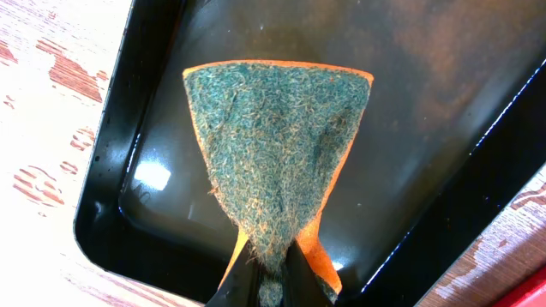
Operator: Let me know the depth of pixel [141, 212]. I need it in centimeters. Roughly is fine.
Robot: 17 cm
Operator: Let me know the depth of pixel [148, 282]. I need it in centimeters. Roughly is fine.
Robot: 15 cm
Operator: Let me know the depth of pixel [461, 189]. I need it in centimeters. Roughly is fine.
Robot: 15 cm
